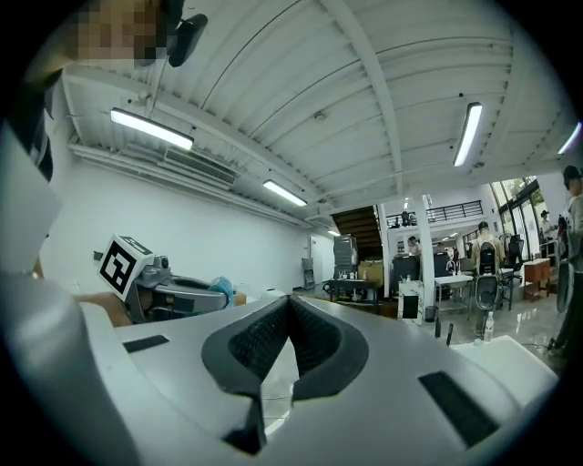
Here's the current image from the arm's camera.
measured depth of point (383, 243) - 309.2 centimetres
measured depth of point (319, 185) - 291.0 centimetres
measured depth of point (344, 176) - 252.9 centimetres
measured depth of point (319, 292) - 400.1 centimetres
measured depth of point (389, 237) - 363.9 centimetres
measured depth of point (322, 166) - 229.0 centimetres
